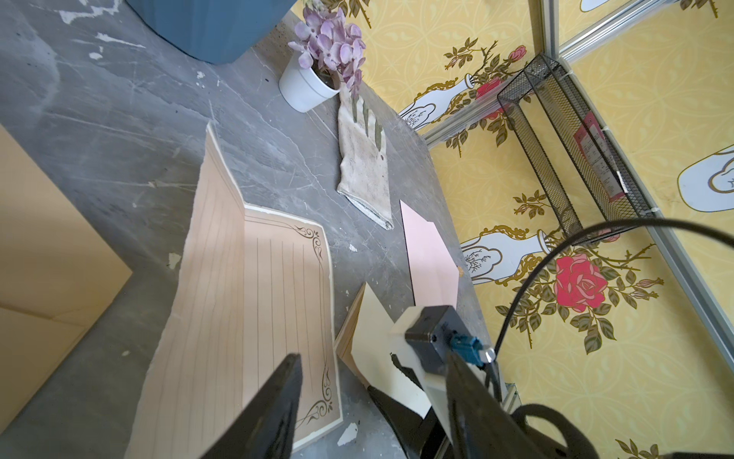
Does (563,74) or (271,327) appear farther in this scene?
(563,74)

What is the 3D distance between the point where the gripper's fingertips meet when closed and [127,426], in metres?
0.139

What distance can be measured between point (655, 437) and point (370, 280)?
69.5 centimetres

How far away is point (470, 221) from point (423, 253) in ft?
1.212

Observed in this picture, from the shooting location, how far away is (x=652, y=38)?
62.3 centimetres

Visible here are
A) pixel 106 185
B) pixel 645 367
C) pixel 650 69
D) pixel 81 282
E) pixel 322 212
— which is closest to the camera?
pixel 81 282

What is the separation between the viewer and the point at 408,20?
545mm

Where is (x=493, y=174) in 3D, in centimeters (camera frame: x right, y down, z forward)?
(38.3, -13.6, 78.8)

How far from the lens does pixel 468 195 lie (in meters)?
0.824

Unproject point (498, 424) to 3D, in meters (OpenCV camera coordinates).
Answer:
(0.031, 0.046, 0.062)

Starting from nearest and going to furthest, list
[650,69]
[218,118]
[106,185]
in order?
[106,185] < [218,118] < [650,69]

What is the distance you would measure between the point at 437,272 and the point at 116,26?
535mm

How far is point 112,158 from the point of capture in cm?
16.7

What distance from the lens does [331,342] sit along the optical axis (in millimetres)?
255

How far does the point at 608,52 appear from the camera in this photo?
66.7 centimetres

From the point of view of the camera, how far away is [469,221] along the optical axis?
80.8 cm

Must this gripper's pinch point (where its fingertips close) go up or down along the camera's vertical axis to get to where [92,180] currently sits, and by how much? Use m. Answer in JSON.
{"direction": "up", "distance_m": 0.074}

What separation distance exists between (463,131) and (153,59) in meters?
0.833

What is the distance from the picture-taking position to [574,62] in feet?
2.313

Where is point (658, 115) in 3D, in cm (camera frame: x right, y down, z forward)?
(67.5, -23.3, 59.6)

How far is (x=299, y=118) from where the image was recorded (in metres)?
0.346

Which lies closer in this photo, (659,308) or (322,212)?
(322,212)

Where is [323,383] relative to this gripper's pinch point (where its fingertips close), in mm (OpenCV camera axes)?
(-41, 86, 136)

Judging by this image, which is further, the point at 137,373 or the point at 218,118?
the point at 218,118

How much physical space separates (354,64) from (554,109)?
1.938 feet

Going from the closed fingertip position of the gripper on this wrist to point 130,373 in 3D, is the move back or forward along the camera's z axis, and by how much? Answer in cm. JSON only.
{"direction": "forward", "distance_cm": 4.4}

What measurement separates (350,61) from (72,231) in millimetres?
278
